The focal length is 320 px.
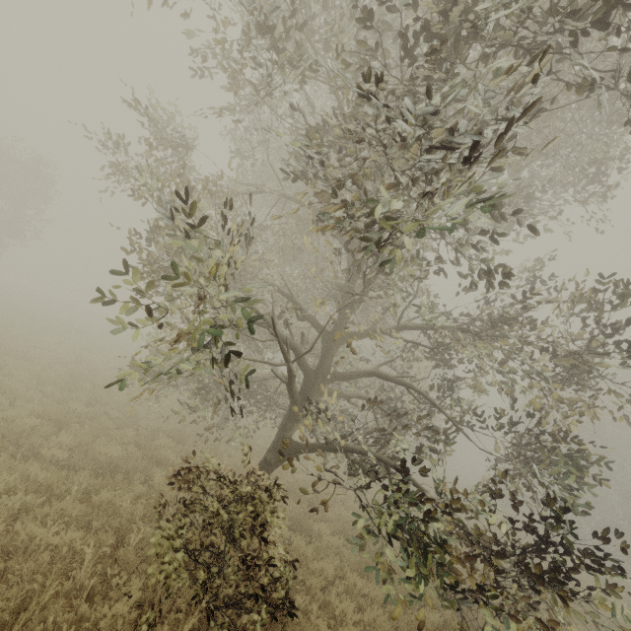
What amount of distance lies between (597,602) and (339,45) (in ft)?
30.6

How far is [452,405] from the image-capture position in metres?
8.09

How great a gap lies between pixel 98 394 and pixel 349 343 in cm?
1209

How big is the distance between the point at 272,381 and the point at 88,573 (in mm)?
6840

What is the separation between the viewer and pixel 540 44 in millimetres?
3617

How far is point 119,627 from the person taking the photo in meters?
4.08

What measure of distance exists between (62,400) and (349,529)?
10691 mm

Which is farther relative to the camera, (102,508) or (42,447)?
(42,447)

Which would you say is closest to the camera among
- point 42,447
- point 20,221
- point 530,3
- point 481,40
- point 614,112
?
point 530,3

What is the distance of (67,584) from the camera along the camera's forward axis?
15.0ft

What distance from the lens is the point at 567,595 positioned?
416 cm

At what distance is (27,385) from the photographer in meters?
10.4

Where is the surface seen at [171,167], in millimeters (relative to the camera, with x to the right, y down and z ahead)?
(-4775, -4905, 10430)

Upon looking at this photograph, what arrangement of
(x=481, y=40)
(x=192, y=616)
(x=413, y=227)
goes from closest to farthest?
(x=413, y=227) → (x=481, y=40) → (x=192, y=616)

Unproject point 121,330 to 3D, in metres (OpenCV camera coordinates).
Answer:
(-2.40, 0.19, 3.92)

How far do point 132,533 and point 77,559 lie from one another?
1002mm

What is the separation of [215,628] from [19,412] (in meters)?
7.77

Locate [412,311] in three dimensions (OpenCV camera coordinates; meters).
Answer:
(8.32, -0.38, 27.02)

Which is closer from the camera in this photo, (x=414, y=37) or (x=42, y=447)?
(x=414, y=37)

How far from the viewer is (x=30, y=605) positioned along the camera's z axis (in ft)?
13.0

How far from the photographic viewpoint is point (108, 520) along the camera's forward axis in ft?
20.0

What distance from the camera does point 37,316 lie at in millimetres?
25141

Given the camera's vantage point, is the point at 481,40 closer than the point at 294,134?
Yes
